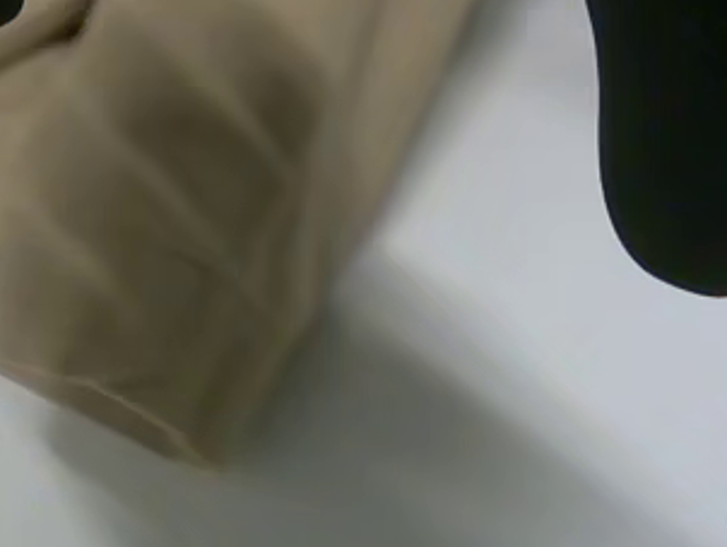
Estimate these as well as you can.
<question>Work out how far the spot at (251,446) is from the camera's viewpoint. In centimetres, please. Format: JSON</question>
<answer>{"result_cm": 23.1}</answer>
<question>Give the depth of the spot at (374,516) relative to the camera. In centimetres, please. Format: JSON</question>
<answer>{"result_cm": 21.5}</answer>
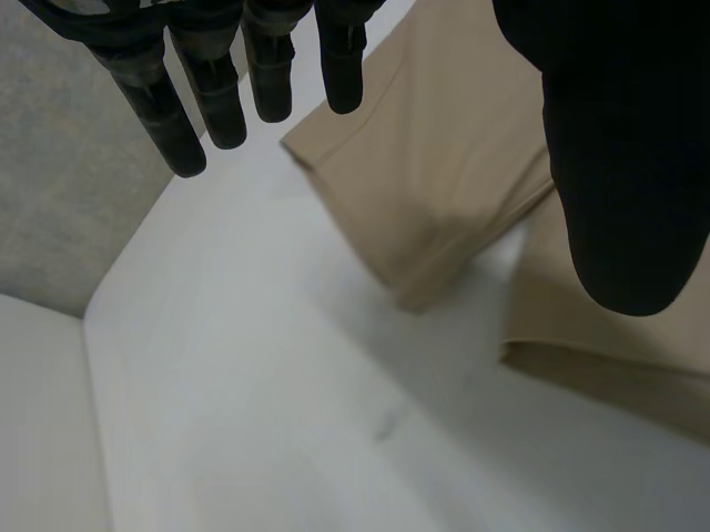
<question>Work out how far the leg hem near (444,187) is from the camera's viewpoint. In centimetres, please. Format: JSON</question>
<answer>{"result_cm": 29.5}</answer>
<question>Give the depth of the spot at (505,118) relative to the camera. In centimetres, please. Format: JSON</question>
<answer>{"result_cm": 28.9}</answer>
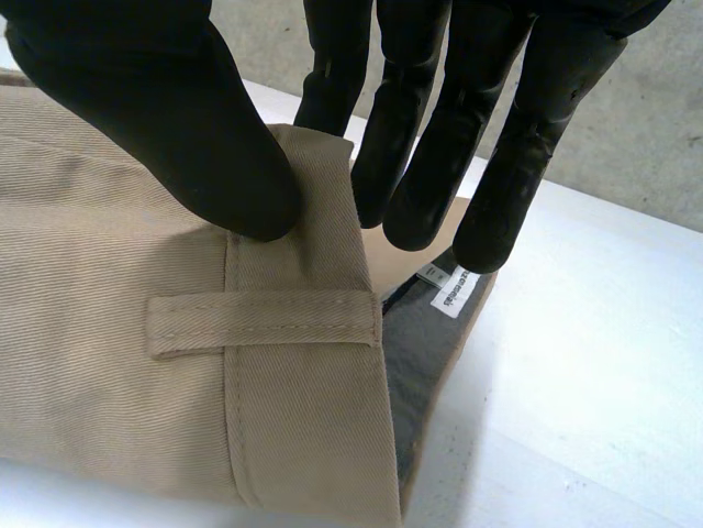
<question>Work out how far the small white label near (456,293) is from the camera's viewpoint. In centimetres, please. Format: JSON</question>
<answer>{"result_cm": 27.9}</answer>
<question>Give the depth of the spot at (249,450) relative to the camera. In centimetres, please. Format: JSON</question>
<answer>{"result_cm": 10.5}</answer>
